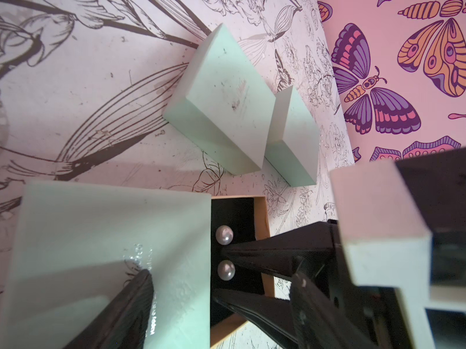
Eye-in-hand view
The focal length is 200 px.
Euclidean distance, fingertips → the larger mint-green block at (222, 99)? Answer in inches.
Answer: Estimated at 4.7 inches.
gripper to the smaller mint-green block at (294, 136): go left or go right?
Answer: For the smaller mint-green block at (294, 136), it's right.
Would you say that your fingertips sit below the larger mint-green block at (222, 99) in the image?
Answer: Yes.
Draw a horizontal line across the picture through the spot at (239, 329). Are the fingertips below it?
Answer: No.
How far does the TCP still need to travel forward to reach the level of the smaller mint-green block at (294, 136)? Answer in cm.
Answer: Roughly 16.5 centimeters.
